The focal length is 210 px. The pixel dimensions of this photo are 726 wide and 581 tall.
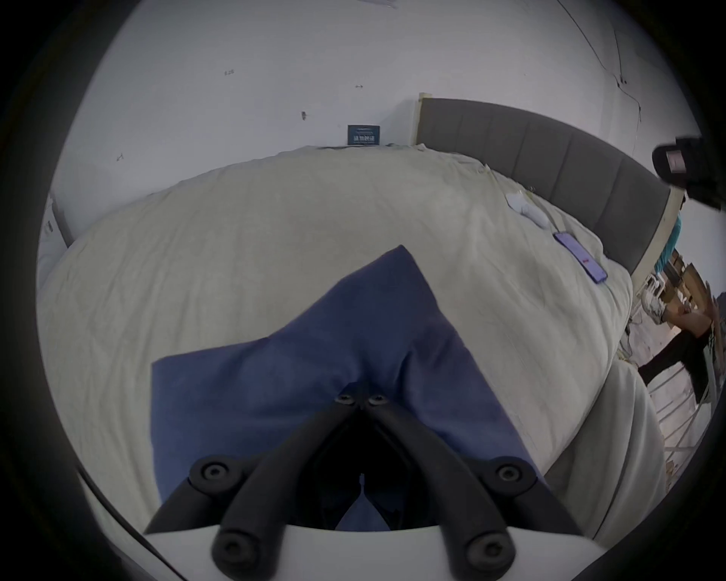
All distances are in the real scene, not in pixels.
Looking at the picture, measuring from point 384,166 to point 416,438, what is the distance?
61.6cm

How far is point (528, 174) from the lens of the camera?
0.470 meters

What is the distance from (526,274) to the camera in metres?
0.258

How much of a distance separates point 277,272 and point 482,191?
51.1 centimetres

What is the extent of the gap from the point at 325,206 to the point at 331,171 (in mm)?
212

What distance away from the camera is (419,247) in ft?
0.908

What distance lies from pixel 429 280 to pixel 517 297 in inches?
4.75

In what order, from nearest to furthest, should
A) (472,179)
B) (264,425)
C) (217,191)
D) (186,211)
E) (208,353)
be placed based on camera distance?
(264,425) < (208,353) < (186,211) < (217,191) < (472,179)

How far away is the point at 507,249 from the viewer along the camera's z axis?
29.7 centimetres

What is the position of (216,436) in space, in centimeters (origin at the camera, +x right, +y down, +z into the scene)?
(-10.4, 10.2, 10.4)

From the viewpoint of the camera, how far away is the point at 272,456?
5.0 cm

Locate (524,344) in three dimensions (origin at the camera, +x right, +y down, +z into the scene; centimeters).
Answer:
(17.0, 5.7, 18.1)

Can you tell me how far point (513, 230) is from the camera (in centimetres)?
34.3

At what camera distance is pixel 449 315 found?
0.203 m

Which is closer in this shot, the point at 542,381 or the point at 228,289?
the point at 542,381

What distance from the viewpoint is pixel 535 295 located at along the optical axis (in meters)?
0.230

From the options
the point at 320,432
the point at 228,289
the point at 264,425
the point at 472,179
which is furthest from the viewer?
the point at 472,179

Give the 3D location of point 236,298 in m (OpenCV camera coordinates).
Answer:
(-0.132, 0.007, 0.198)

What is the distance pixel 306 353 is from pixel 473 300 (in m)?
0.182

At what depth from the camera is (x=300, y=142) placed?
84.1 centimetres

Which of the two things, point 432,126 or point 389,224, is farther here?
point 432,126

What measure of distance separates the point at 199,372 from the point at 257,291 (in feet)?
0.336

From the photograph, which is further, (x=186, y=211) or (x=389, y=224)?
(x=186, y=211)
